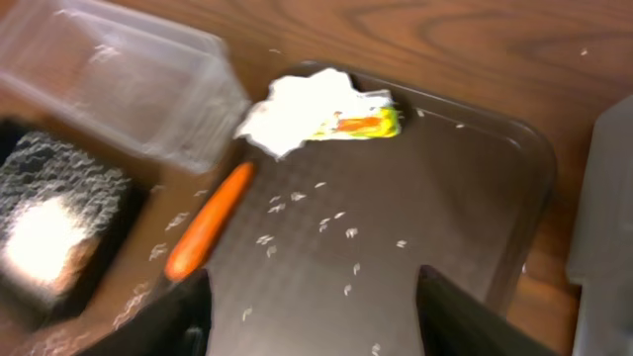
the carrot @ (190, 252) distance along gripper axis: 18.5 centimeters
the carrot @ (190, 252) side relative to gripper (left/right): left
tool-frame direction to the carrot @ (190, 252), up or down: down
